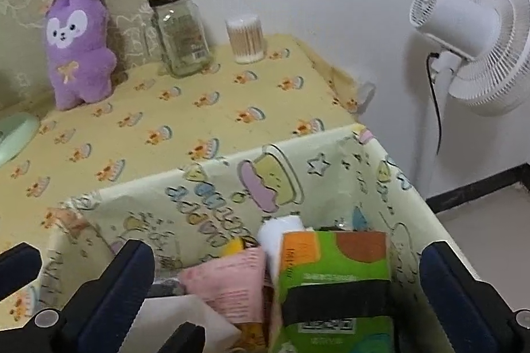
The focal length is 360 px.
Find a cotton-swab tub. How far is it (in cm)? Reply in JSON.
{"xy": [246, 39], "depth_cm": 54.6}
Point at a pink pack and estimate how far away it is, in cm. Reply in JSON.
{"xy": [232, 289], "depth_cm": 17.1}
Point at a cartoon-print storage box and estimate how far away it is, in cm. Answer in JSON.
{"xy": [226, 191], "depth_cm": 20.7}
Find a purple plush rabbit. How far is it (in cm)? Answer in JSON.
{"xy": [80, 47], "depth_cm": 50.0}
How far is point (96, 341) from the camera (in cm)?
6.8
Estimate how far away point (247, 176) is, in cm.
20.5
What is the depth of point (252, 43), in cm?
55.3
